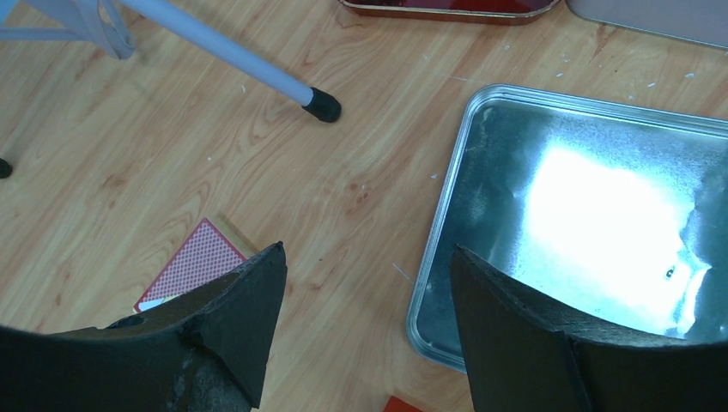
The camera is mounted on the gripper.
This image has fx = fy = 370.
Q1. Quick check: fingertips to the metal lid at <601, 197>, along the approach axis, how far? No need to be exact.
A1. Approximately 3 inches.

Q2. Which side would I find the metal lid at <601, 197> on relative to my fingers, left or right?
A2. Right.

